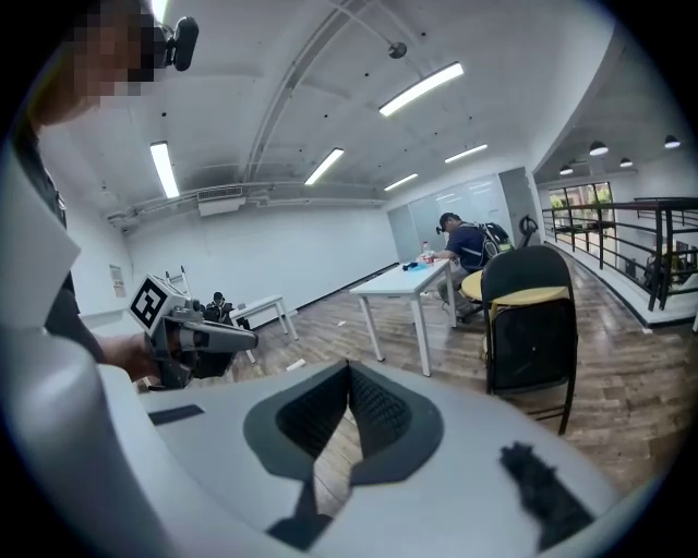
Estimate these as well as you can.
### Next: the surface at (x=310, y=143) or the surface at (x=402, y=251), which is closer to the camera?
The surface at (x=310, y=143)

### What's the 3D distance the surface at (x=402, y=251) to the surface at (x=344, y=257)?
~8.7ft

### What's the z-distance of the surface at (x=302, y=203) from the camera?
~13.4ft

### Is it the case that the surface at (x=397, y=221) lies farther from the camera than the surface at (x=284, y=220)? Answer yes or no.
Yes

